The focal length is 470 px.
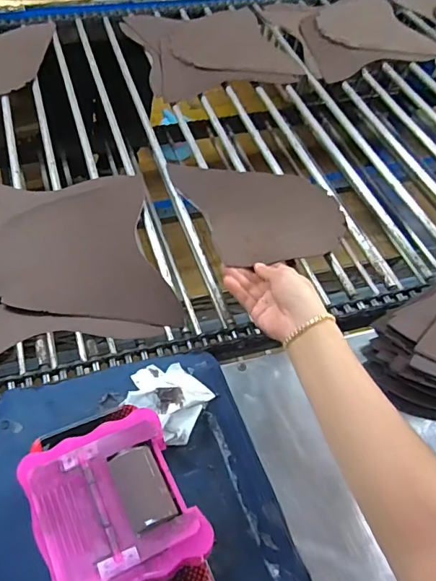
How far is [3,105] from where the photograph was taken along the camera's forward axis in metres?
0.784

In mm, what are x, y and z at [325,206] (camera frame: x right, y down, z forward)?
(155, -124, 730)

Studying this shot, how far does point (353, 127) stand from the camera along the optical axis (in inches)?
33.75

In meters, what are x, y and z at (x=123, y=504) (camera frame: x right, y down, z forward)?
(-0.064, 0.144, 0.302)

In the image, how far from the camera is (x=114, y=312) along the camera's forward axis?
1.843 ft

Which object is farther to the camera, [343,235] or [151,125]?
[151,125]

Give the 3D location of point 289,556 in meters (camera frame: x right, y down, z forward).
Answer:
(0.061, 0.236, 0.414)

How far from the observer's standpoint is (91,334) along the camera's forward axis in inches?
21.39

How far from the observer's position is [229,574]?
1.294 feet

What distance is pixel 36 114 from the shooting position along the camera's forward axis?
78.1 centimetres

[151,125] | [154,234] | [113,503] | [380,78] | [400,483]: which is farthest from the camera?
[380,78]

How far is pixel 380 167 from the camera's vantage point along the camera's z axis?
0.797m

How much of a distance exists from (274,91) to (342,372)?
0.654 m

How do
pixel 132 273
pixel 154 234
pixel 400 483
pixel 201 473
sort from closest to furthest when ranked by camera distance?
pixel 400 483 → pixel 201 473 → pixel 132 273 → pixel 154 234

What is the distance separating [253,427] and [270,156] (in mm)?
469

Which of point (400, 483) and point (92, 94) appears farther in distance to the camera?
point (92, 94)

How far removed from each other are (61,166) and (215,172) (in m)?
0.243

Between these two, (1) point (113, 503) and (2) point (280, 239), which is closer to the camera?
(1) point (113, 503)

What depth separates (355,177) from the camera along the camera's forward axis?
0.789 metres

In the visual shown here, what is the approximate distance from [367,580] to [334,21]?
107.5 cm

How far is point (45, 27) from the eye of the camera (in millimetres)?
956

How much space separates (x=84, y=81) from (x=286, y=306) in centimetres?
62.3

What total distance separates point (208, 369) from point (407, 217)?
41.2cm
